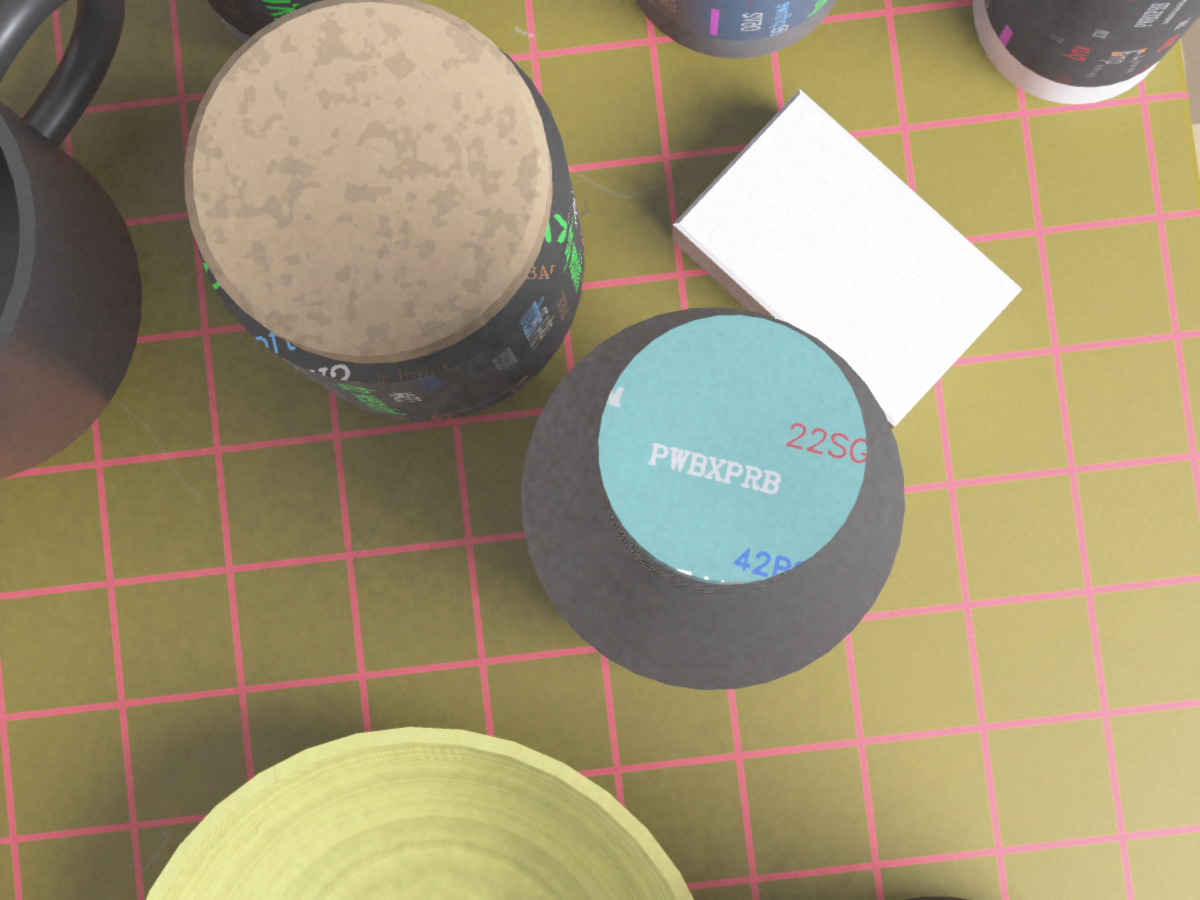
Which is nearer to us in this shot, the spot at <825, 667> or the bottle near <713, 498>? The bottle near <713, 498>
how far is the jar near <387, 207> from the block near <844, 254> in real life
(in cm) About 11.7 cm
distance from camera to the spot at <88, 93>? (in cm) About 45.4 cm
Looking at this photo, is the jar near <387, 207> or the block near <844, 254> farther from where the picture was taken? The block
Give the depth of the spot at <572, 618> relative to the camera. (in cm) About 32.3 cm
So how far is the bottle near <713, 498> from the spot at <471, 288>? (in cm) About 14.4 cm
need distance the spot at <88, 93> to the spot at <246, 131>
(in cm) About 9.7 cm
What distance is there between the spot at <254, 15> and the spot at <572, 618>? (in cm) About 17.8 cm
